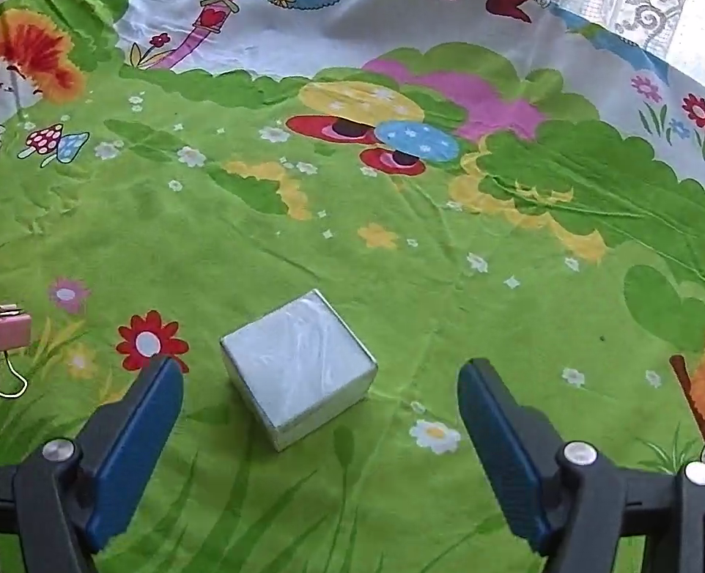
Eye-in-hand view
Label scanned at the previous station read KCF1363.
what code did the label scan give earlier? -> The label scan gave KCF1363.
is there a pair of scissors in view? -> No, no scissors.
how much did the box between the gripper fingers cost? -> Can't tell from the photo.
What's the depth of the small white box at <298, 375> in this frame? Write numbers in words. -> Fifteen centimetres.
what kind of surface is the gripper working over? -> It's a mostly green cloth printed with cartoon flowers and mushrooms.
